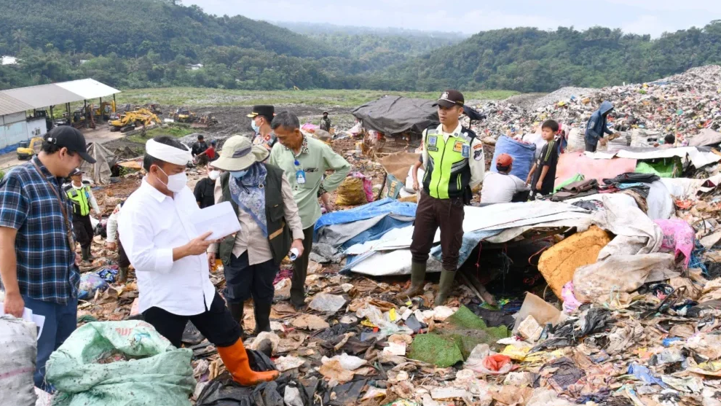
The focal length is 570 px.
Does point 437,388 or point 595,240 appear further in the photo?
point 595,240

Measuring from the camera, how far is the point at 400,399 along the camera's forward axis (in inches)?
123

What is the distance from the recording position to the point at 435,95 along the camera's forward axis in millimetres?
50891

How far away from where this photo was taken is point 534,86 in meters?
60.4

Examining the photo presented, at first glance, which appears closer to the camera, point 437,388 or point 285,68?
point 437,388

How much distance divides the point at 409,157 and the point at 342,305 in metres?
4.27

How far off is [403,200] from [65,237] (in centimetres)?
515

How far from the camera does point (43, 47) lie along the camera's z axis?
66.1 meters

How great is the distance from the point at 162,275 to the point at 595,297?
2885 millimetres

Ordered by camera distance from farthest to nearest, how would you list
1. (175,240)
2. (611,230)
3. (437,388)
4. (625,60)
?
(625,60) > (611,230) > (437,388) > (175,240)

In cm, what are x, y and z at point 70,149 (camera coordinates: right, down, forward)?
(-137, -25, 268)

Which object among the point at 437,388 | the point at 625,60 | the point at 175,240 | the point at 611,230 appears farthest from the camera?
the point at 625,60

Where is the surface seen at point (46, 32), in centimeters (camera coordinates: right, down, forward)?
(-3813, -2067, 6909)

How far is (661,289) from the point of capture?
3989 mm

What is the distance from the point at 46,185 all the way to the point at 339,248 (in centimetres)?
358

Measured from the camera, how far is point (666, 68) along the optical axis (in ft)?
179

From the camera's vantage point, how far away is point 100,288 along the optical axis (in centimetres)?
588

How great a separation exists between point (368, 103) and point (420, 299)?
40.7 feet

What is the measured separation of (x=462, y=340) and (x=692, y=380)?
4.68ft

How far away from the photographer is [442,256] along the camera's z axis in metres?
4.58

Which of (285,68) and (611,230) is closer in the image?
(611,230)

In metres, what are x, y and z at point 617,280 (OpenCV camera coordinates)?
(1.81, 0.54, 4.00)

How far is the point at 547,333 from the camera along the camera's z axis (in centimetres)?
377
